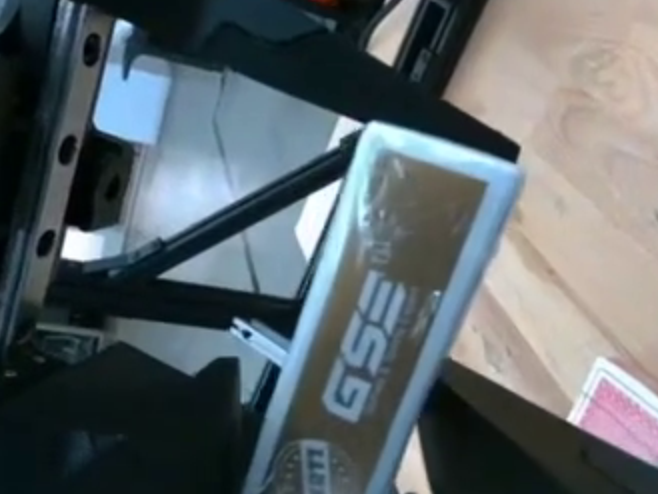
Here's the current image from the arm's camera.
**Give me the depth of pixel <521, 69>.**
476mm

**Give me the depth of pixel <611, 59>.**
401mm

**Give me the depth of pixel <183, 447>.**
69mm

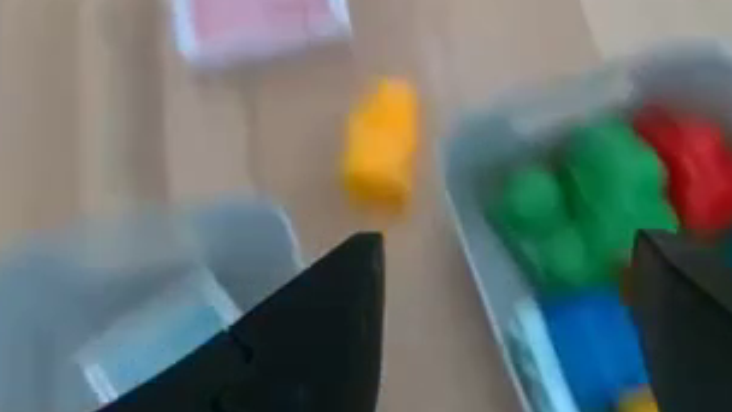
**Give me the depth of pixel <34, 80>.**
435mm

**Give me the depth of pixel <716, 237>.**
321mm

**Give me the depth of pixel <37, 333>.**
360mm

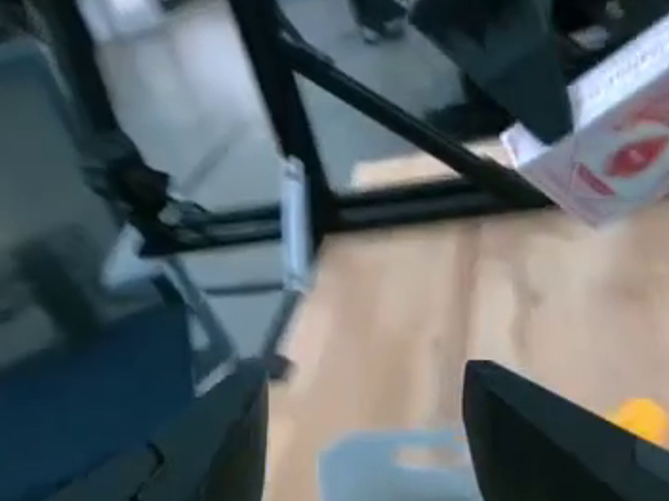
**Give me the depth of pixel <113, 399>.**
1089mm

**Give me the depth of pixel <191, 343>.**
1165mm

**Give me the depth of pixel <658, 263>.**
546mm

